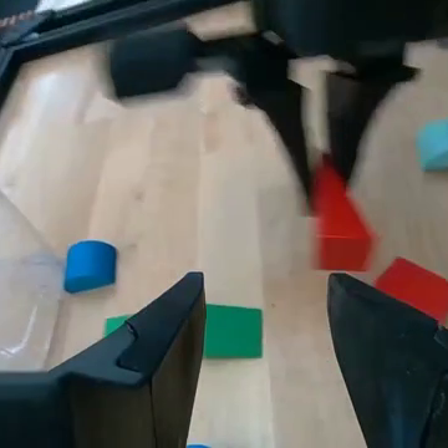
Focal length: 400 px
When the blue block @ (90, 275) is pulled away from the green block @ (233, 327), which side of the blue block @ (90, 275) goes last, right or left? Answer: right
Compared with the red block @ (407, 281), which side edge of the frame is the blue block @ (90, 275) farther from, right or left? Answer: right
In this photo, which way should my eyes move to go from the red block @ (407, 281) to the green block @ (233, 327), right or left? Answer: left
